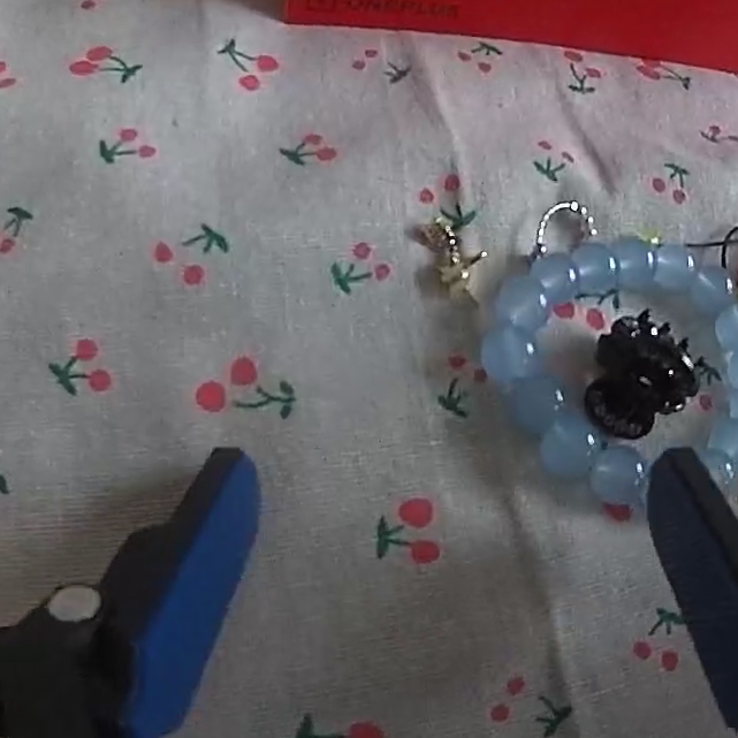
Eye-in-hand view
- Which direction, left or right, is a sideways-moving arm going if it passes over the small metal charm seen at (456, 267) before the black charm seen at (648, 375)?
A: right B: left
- A: right
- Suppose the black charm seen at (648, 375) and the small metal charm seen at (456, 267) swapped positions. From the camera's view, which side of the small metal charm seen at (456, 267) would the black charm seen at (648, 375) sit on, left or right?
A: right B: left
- B: left
